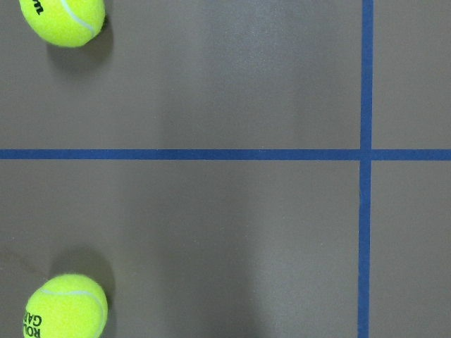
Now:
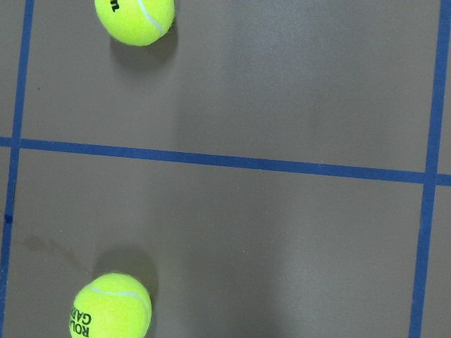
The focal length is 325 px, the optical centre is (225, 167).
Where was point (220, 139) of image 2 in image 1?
[163, 133]
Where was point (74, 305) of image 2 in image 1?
[26, 308]
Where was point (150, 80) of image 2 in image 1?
[89, 80]
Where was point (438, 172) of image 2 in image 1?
[372, 147]
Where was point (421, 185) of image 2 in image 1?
[358, 161]
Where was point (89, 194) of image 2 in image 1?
[39, 199]
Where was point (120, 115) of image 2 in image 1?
[62, 117]
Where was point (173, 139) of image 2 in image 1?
[117, 137]
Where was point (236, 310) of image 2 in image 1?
[193, 299]
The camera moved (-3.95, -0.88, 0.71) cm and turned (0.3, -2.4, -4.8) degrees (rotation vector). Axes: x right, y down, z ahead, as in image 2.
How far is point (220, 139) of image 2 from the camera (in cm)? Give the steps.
Same point in image 1: (163, 133)
Lens distortion: small
With the camera's turn undone = (163, 133) rotated by (-0.3, 2.4, 4.8) degrees = (180, 130)
Parallax in x = 180 - 220 = -40 px
Pixels from centre = 180 - 225 = -45 px
Depth = (focal length × move right - pixels from centre × move ahead) / parallax = (325 × (-3.95) - (-45) × 0.71) / (-40) = (-1283.75 - (-31.95)) / (-40) = -1251.8 / (-40) = 31.3 cm
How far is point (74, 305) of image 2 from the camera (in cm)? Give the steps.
Same point in image 1: (26, 308)
Lens distortion: small
With the camera's turn undone = (26, 308) rotated by (-0.3, 2.4, 4.8) degrees = (33, 290)
Parallax in x = 33 - 74 = -41 px
Pixels from centre = 33 - 225 = -192 px
Depth = (focal length × move right - pixels from centre × move ahead) / parallax = (325 × (-3.95) - (-192) × 0.71) / (-41) = (-1283.75 - (-136.32)) / (-41) = -1147.43 / (-41) = 28.0 cm
